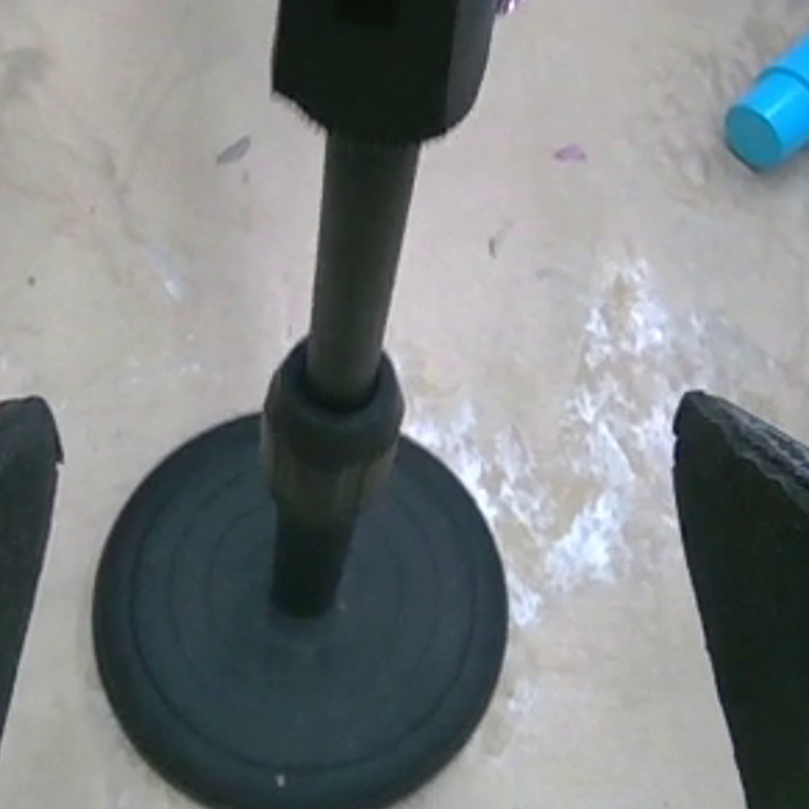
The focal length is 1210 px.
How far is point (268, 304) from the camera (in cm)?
37.2
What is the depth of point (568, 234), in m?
0.39
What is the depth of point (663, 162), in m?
0.41
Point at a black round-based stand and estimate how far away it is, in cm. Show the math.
Position in the image: (293, 715)
Edges: (94, 594), (501, 659)
Apparent span = sqrt((501 - 94)^2 + (659 - 594)^2) = 412 px
True span: about 10.7 cm
Distance = focal length * true span / apparent span = 1210 * 10.7 / 412 = 31.4 cm
